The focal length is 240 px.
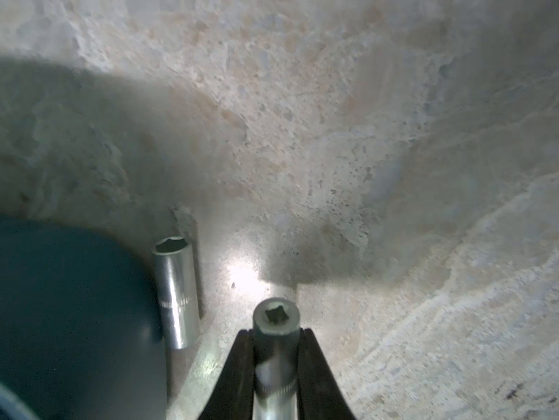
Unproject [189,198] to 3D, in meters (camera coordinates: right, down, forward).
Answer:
(-0.039, -0.005, 0.102)

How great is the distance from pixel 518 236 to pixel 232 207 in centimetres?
12.0

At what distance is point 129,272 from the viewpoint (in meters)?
0.10

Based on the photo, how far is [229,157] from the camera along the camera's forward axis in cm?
9.6

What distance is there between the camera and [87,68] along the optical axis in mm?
87

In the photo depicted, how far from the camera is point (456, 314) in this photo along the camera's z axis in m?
0.11

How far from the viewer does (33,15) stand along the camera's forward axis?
0.08 meters

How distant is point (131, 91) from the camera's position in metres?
0.09

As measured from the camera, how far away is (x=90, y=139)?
9.5cm

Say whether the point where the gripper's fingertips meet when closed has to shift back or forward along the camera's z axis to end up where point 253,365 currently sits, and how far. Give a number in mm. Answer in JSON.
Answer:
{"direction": "back", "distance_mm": 18}

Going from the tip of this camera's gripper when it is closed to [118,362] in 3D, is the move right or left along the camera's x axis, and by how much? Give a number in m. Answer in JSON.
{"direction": "left", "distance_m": 0.054}

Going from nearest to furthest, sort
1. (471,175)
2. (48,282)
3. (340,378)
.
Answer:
(48,282) → (471,175) → (340,378)

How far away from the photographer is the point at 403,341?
120 millimetres

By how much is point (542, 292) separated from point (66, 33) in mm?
220

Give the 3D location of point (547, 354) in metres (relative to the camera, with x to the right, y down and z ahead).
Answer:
(0.128, 0.064, 0.119)

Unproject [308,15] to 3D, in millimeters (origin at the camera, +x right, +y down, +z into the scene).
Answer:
(10, -62, 81)

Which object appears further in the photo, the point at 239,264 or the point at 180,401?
the point at 180,401

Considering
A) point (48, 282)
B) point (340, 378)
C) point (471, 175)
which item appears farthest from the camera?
point (340, 378)

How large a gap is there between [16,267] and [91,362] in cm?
3.6

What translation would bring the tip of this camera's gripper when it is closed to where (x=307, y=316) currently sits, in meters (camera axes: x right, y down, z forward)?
(0.017, -0.001, 0.022)

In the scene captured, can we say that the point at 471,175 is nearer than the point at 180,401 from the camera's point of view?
Yes

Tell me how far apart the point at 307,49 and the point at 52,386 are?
12.1 cm

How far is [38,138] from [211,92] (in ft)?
0.26

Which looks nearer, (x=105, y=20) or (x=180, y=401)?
(x=105, y=20)

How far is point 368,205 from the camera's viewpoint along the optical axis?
100mm

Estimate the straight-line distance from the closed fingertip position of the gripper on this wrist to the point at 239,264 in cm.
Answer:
3.4

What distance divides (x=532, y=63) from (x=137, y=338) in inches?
6.79
